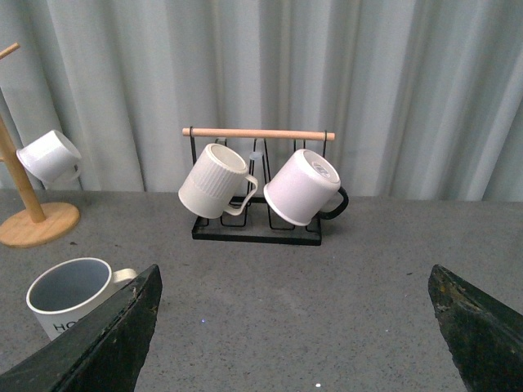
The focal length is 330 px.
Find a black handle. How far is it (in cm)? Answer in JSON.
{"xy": [324, 216], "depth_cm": 53.9}
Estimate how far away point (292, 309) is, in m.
0.44
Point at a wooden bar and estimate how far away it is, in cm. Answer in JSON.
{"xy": [198, 132], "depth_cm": 54.8}
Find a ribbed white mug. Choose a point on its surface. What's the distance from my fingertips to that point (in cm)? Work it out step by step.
Where the fingertips would meet: pixel (287, 273), depth ≈ 10.0 cm
Ribbed white mug: pixel (221, 171), depth ≈ 48.2 cm
Ahead = object depth - fingertip depth = 48.2 - 10.0 = 38.2 cm
Right of the fingertips ≈ -6.8 cm
Down from the fingertips ≈ -6.5 cm
Straight-line distance = √(ahead² + right² + down²) = √(38.2² + (-6.8)² + (-6.5)²) = 39.3 cm
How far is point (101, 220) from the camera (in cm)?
62.4
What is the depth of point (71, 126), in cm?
65.6
